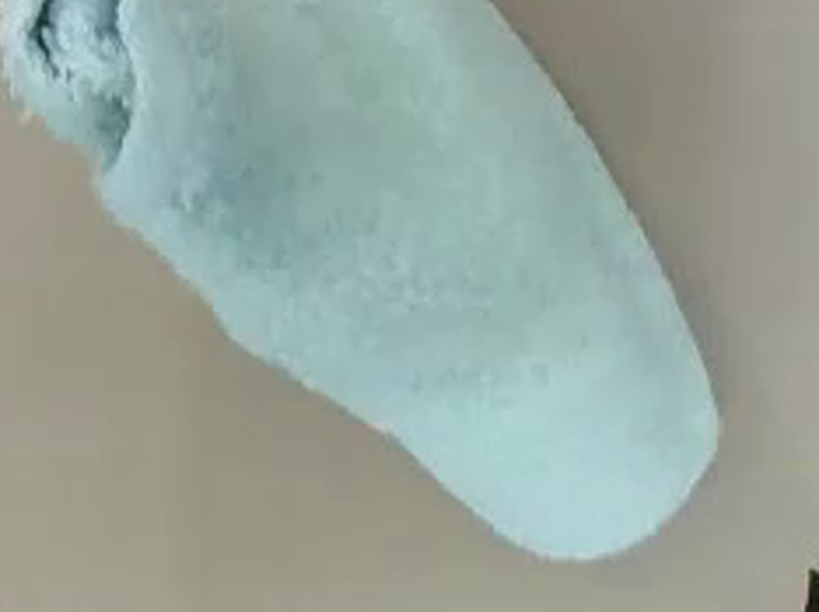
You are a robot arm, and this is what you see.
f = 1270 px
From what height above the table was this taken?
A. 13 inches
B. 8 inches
A
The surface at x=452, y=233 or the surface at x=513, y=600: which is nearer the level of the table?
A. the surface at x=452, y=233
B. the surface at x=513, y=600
B
